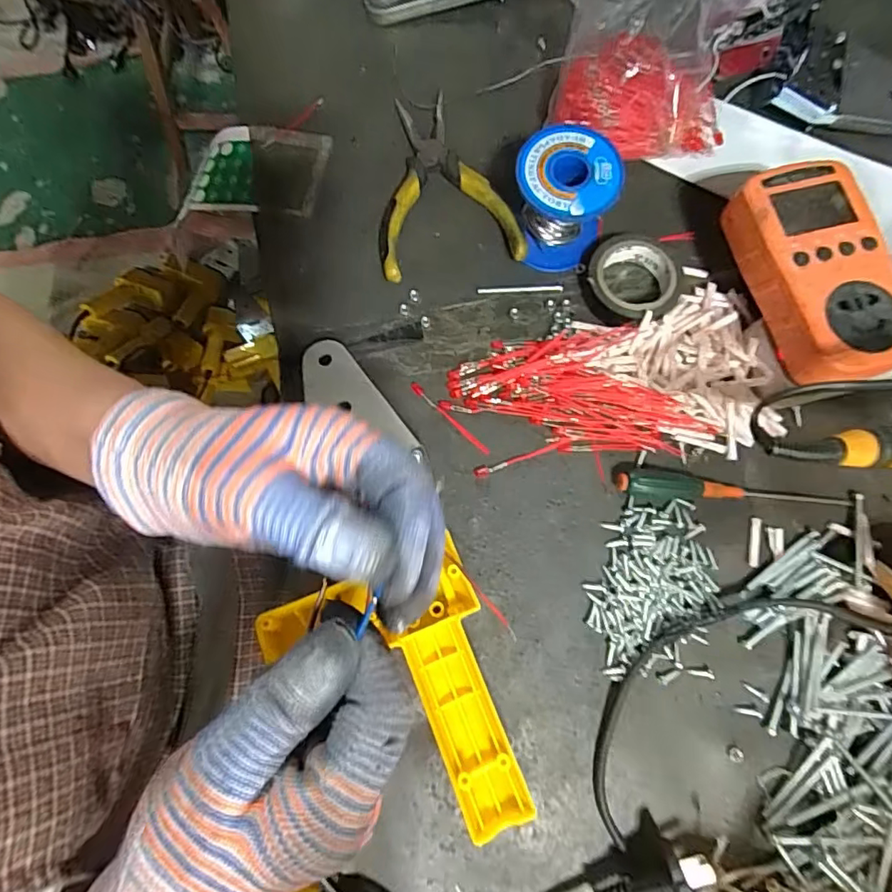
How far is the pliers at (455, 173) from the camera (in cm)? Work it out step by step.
Opposite edges: (395, 98), (395, 283)
True size across the view ≈ 12.9 cm
Apparent size = 283 - 98 = 185 px
Focal length ≈ 530 px
Depth = focal length * true size / apparent size = 530 * 12.9 / 185 = 37.0 cm
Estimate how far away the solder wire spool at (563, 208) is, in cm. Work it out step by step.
Opposite edges: (570, 123), (570, 271)
True size across the view ≈ 9.6 cm
Apparent size = 271 - 123 = 148 px
Depth = focal length * true size / apparent size = 530 * 9.6 / 148 = 34.4 cm
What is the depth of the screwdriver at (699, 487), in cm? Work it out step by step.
Opposite edges: (626, 493), (848, 498)
True size across the view ≈ 13.5 cm
Apparent size = sqrt((848 - 626)^2 + (498 - 493)^2) = 222 px
Depth = focal length * true size / apparent size = 530 * 13.5 / 222 = 32.2 cm
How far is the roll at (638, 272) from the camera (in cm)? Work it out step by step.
Opposite edges: (586, 277), (678, 277)
True size across the view ≈ 6.1 cm
Apparent size = 678 - 586 = 92 px
Depth = focal length * true size / apparent size = 530 * 6.1 / 92 = 35.1 cm
